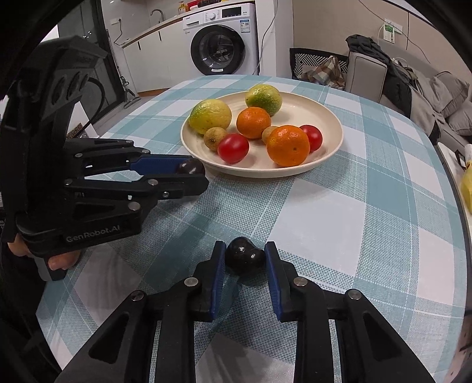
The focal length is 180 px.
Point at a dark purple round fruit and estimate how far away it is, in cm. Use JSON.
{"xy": [243, 257], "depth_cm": 11.2}
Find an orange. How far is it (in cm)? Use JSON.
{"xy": [287, 144], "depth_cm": 14.8}
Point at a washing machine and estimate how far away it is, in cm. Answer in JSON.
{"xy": [221, 56], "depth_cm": 111.3}
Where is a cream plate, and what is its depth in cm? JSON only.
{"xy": [298, 110], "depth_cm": 23.7}
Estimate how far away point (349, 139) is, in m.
0.207
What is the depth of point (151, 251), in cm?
13.8
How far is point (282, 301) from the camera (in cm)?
7.0
